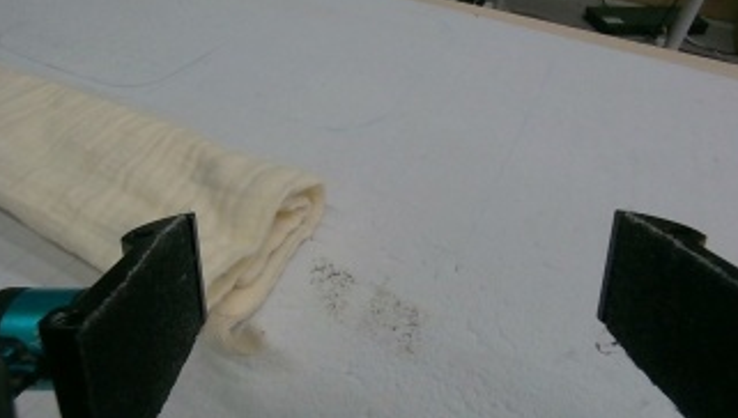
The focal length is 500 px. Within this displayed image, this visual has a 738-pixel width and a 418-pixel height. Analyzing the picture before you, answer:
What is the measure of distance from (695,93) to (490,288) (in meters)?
0.233

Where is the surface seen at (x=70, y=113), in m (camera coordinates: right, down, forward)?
(-0.147, -0.047, 0.240)

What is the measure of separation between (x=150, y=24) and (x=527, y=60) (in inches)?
10.66

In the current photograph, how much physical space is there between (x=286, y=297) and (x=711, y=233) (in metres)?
0.193

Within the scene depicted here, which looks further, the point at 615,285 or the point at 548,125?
the point at 548,125

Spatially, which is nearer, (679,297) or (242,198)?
(679,297)

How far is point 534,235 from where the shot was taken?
0.223m

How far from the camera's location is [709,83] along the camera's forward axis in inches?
13.37

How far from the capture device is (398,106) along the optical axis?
29.5cm

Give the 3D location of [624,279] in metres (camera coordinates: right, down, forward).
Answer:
(0.048, 0.013, 0.095)

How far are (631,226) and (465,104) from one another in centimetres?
21.7

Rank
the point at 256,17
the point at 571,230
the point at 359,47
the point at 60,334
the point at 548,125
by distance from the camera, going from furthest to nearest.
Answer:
the point at 256,17 → the point at 359,47 → the point at 548,125 → the point at 571,230 → the point at 60,334

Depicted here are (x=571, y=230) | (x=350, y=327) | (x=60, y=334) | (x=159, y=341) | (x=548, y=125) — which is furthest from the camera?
(x=548, y=125)

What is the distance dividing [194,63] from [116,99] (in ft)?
0.192

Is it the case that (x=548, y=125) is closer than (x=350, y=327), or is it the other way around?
(x=350, y=327)

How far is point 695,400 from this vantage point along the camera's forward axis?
78mm

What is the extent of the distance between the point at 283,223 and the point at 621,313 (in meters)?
0.136

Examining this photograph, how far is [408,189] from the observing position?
0.241 meters

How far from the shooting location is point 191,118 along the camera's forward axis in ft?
0.903

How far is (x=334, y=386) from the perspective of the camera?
0.539ft

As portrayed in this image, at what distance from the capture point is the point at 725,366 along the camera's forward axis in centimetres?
7.2

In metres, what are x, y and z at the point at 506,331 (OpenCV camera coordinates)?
(0.051, 0.045, 0.185)

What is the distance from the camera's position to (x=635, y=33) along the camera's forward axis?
196.9cm
